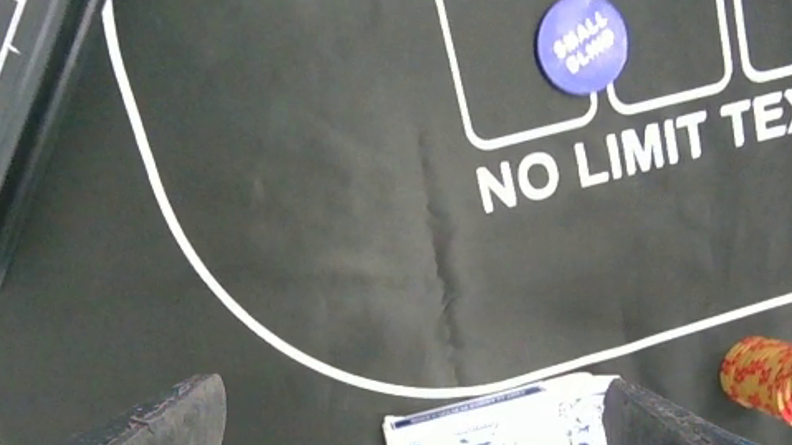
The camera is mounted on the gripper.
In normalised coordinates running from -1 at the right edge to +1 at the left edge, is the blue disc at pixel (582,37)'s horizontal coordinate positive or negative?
negative
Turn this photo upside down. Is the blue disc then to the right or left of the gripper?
left
